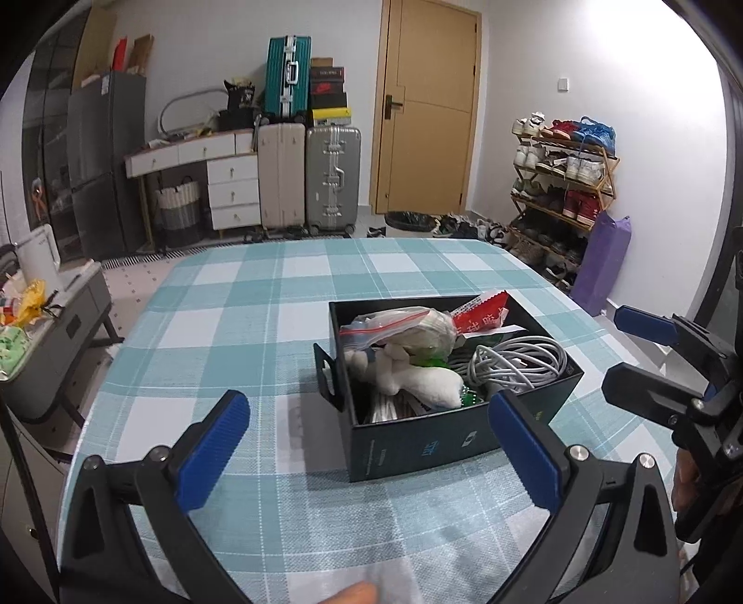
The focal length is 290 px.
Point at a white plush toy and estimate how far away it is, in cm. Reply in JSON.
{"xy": [437, 386], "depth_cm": 18.8}
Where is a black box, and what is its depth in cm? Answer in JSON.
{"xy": [395, 447], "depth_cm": 15.0}
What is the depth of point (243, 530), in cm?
12.8
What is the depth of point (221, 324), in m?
0.305
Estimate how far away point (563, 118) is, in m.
1.201
